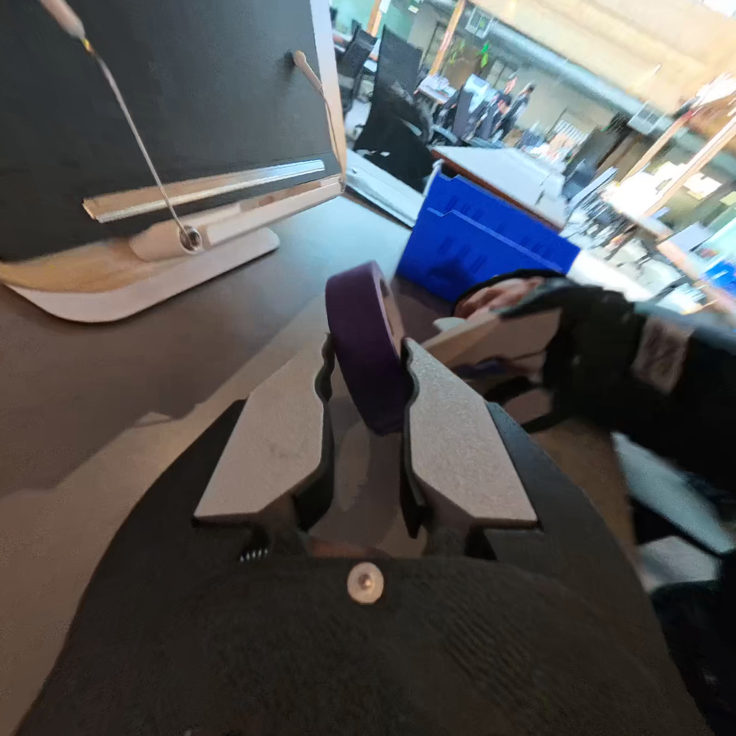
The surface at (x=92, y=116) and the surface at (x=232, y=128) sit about 8.2 cm from each other.
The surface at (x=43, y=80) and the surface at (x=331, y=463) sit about 17.0 cm from each other.
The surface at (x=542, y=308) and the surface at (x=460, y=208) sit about 42.0 cm from each other.
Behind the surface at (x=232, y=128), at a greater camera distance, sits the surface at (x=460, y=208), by 32.9 cm.
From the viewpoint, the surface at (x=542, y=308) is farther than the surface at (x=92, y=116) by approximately 4.7 cm.
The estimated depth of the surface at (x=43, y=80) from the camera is 11.1 cm.
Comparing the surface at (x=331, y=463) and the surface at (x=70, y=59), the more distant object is the surface at (x=70, y=59).
